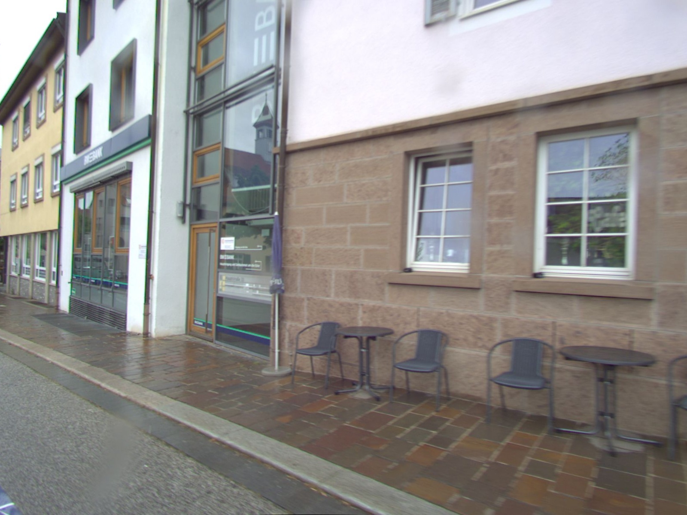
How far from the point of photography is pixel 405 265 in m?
5.36

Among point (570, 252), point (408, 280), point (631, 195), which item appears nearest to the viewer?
point (631, 195)

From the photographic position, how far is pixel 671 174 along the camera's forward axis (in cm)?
390

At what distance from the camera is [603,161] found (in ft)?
14.6

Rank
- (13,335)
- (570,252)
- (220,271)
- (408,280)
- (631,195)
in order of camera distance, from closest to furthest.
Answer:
(631,195) → (570,252) → (408,280) → (220,271) → (13,335)

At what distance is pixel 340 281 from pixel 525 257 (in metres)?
2.28

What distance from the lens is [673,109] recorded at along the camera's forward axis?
12.9 feet

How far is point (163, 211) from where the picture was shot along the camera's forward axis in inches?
329

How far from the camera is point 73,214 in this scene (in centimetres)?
1303

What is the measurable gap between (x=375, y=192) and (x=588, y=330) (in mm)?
2731

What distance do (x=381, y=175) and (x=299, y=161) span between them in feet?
4.62

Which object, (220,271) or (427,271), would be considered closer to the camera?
(427,271)

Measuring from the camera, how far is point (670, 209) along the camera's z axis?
390 centimetres

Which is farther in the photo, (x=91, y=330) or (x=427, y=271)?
(x=91, y=330)

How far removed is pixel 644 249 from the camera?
4.05 metres

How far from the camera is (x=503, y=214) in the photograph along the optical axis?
4683 millimetres

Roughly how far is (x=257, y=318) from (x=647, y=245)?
26.2ft

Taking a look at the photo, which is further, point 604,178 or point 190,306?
point 190,306

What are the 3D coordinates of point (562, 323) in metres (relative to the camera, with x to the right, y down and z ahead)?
(2.10, 0.62, 4.31)

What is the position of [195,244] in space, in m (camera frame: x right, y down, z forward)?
(-3.05, -0.26, 8.59)

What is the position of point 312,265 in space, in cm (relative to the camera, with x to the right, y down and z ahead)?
(-45, 10, 604)

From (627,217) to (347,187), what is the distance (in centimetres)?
307

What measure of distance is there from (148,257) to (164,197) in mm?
1213
